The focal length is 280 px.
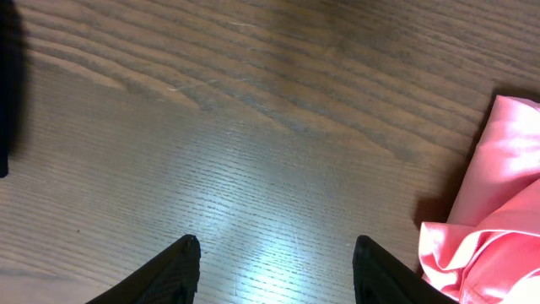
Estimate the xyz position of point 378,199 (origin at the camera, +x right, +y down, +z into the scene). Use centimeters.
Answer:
(8.8, 3.9, 22.7)

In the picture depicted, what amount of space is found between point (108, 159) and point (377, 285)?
227 mm

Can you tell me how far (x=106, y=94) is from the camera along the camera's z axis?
8.50 inches

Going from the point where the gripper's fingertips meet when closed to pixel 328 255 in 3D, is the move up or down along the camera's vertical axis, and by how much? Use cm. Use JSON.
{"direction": "down", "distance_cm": 5.5}

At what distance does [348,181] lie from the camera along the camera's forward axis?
0.225m

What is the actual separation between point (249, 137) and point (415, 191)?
0.471ft

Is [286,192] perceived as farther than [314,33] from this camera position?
Yes

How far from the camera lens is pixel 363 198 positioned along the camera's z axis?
0.227 m

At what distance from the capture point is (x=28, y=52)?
0.211m

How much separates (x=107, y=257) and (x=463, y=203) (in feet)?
0.993

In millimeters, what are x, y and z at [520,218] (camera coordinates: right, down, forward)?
(162, 43, 177)

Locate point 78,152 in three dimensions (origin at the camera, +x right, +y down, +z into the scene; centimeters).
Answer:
(-16.1, 0.0, 22.6)

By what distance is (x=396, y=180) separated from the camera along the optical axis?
224 mm

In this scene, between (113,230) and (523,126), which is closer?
(523,126)

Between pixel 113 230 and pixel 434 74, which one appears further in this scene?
pixel 113 230

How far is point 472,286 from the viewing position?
0.186 meters

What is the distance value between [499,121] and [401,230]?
0.364 feet

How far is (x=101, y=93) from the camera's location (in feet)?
0.708

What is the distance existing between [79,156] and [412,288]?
10.04 inches

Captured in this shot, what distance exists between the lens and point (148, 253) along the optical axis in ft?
0.793

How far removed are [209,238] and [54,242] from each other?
0.140 meters

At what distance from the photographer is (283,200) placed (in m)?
0.229

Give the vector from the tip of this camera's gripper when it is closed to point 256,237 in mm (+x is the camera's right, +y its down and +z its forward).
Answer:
(-13, 39, 141)

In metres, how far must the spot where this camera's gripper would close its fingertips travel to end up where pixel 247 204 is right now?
0.137

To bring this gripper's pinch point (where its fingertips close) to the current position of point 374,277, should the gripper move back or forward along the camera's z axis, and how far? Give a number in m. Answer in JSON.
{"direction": "back", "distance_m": 0.020}
